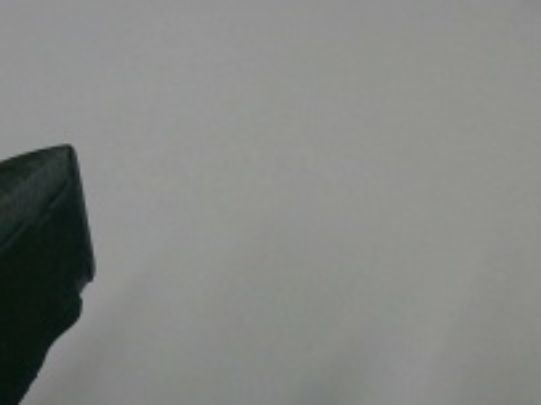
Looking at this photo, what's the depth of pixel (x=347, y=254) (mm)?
about 172 millimeters
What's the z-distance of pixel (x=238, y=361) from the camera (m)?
about 0.146 meters
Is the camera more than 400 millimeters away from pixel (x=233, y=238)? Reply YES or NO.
NO
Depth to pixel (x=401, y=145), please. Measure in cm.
about 21.2 centimeters
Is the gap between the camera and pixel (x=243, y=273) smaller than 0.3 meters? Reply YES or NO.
YES
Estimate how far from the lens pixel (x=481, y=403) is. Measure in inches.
about 5.3 inches
